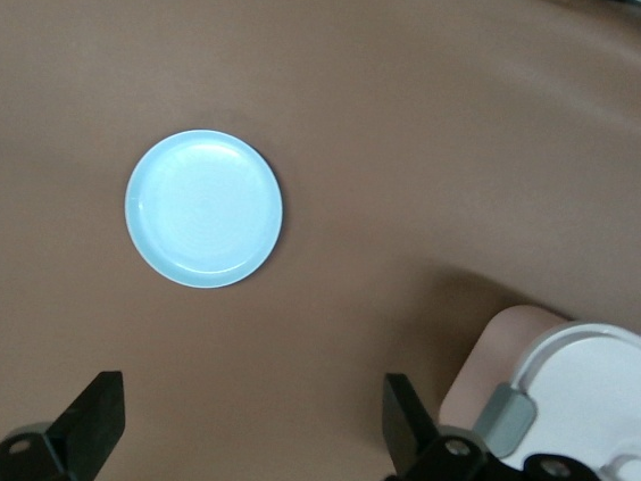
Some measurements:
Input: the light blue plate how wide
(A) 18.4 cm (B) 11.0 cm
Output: (A)
